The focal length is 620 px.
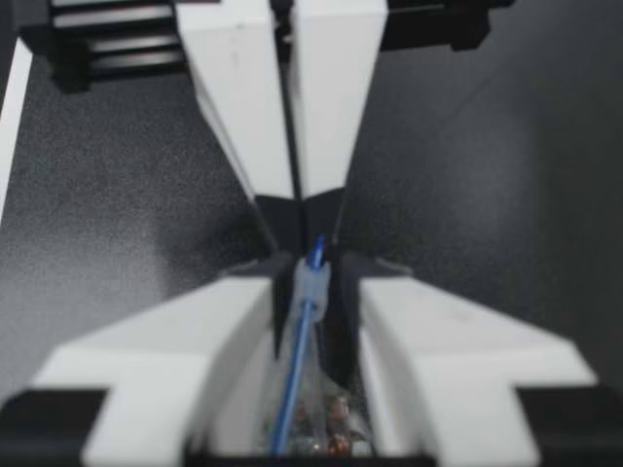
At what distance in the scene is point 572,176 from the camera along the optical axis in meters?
0.327

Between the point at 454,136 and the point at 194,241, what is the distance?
14.8cm

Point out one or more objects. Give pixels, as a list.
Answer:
- pale slider (311, 283)

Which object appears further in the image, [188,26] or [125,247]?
[125,247]

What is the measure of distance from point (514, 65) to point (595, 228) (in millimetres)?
105

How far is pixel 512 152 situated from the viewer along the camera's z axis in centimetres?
33.0

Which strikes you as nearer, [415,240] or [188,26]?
[188,26]

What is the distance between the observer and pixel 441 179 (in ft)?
1.055

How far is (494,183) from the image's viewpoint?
32.2cm

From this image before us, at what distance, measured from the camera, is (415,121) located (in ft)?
1.099

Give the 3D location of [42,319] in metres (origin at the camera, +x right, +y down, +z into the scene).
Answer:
(-0.121, 0.035, 0.283)

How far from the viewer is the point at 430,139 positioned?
1.085 ft

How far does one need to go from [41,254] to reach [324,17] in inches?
8.40

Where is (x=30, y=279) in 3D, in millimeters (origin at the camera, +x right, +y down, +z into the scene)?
(-130, 17, 289)

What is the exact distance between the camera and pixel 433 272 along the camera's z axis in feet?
0.987

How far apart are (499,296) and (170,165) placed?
17.6cm

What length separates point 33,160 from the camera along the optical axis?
1.028 feet
